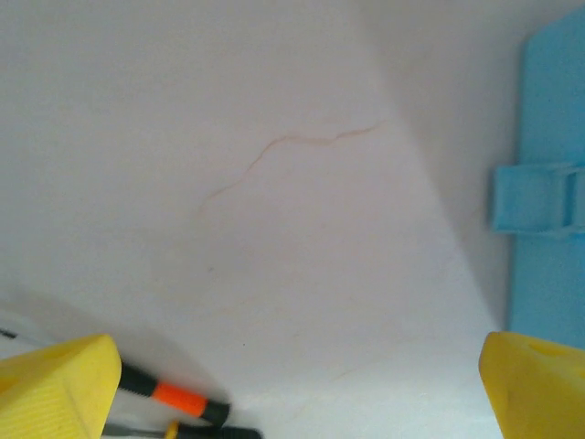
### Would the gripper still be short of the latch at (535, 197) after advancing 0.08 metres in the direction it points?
Yes.

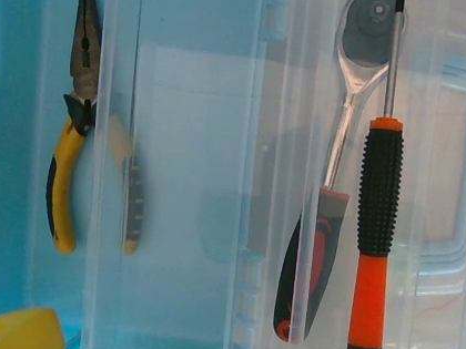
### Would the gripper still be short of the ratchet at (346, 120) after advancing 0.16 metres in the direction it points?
No.

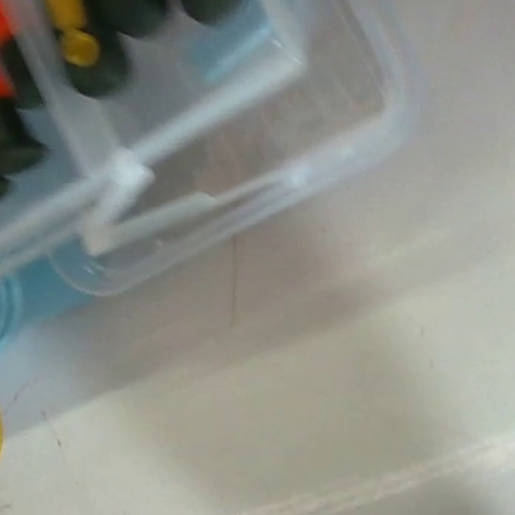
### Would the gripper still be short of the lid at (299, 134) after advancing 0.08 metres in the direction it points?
Yes.

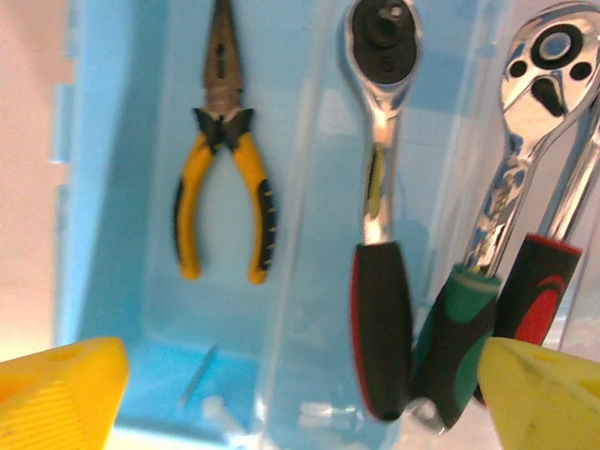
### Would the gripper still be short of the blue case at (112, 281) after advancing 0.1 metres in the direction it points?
No.

